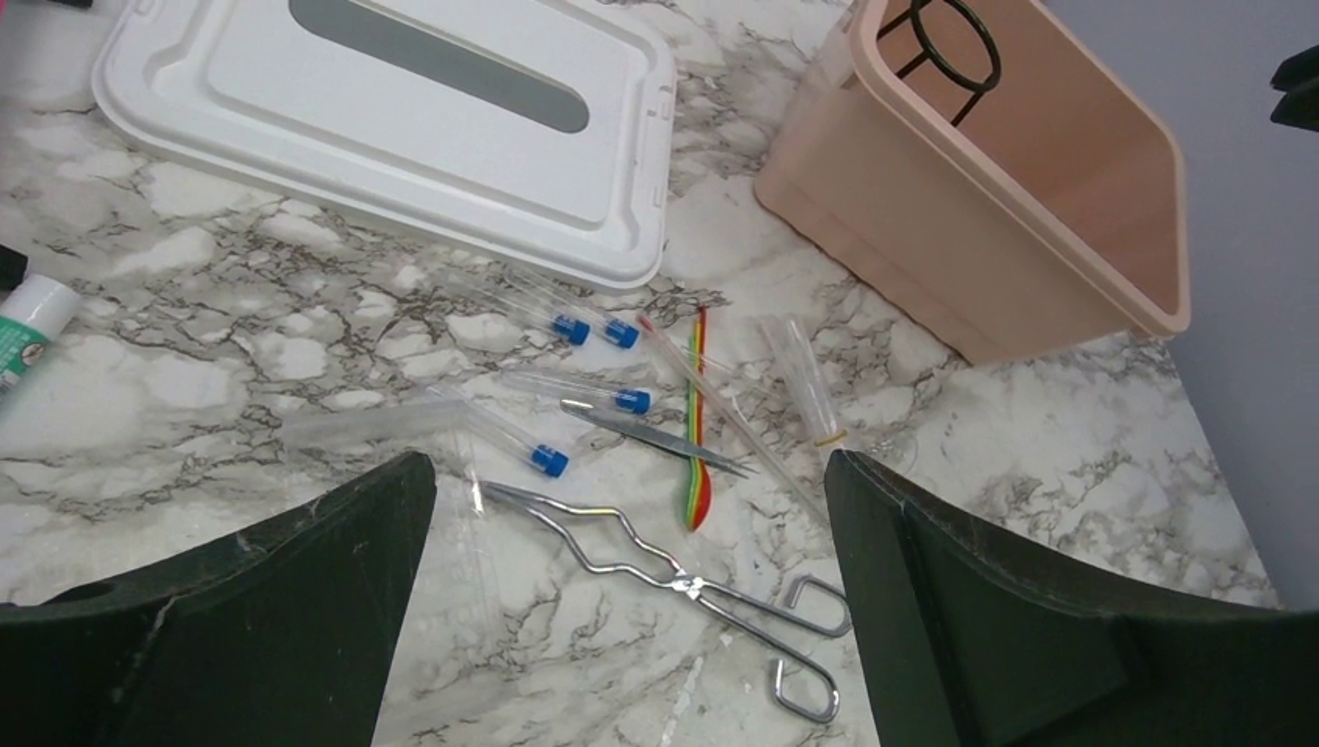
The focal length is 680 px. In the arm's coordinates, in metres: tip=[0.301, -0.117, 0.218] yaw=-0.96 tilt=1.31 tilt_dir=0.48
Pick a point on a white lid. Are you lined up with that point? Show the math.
White lid: at (42, 302)
Going straight down, the gripper lands at: (455, 577)
Gap right in the image ≈ -0.175 m
Gap up in the image ≈ 0.092 m
Image right, in the arm's axes = (cos(yaw), sin(yaw)) = (cos(-0.96), sin(-0.96)) = (0.574, -0.819)
Image up, in the arm's axes = (-sin(yaw), cos(yaw)) = (0.819, 0.574)
Move = gap right × image right + gap up × image up = -0.175 × (0.574, -0.819) + 0.092 × (0.819, 0.574) = (-0.025, 0.196) m
Goal = tip + move = (0.301, -0.117) + (-0.025, 0.196) = (0.276, 0.079) m
Distance to move = √((-0.025)² + 0.196²) = 0.198 m
Lined up (within 0.02 m)? 0.198 ≥ 0.02, so no
